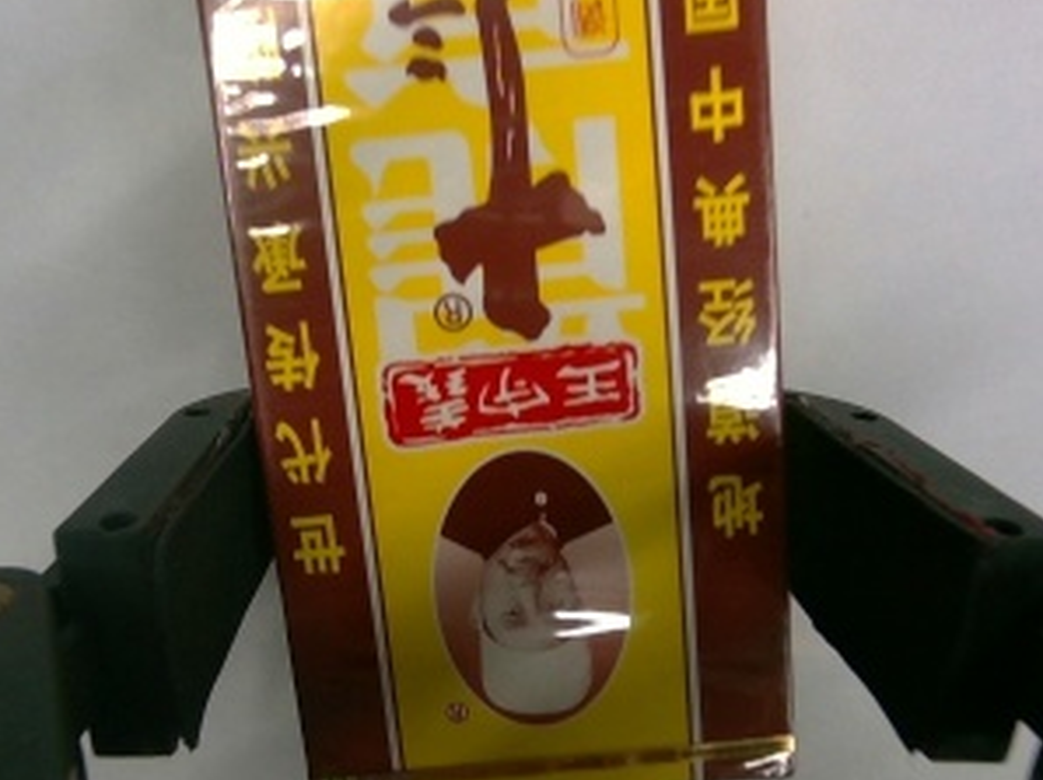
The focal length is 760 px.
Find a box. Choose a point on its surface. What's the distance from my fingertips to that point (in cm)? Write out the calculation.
Where the fingertips would meet: at (517, 439), depth: about 11.2 cm
Box: at (519, 396), depth: about 8.2 cm
Ahead = object depth - fingertip depth = 8.2 - 11.2 = -3.0 cm
Right of the fingertips: about -0.3 cm
Down from the fingertips: about -0.6 cm
Total distance = sqrt(ahead^2 + right^2 + down^2) = sqrt((-3.0)^2 + (-0.3)^2 + (-0.6)^2) = 3.1 cm
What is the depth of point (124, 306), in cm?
10.7
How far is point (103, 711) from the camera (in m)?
0.065
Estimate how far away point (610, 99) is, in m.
0.077
